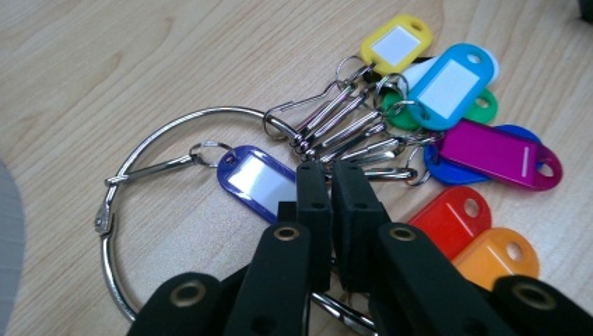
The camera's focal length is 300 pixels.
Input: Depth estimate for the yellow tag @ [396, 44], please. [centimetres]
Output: 13.6 centimetres
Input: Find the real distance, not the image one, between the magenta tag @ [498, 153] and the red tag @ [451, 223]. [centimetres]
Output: 3.4 centimetres
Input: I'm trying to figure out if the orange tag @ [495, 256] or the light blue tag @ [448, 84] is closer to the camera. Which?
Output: the orange tag
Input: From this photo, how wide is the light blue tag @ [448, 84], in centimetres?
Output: 2.2 centimetres
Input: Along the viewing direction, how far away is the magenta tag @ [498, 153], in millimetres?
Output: 112 millimetres
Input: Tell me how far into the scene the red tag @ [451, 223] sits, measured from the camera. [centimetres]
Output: 10.3 centimetres
